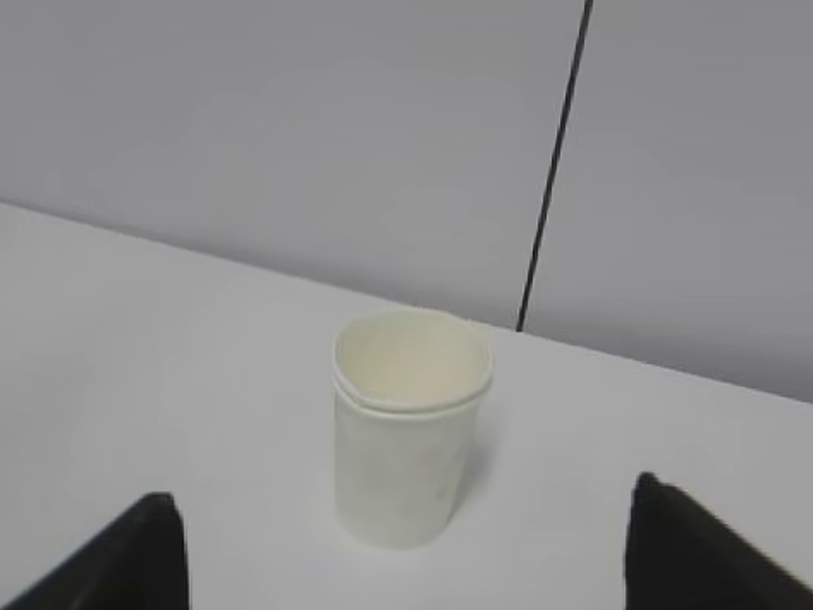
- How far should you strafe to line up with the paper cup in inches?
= 0.2 to the right
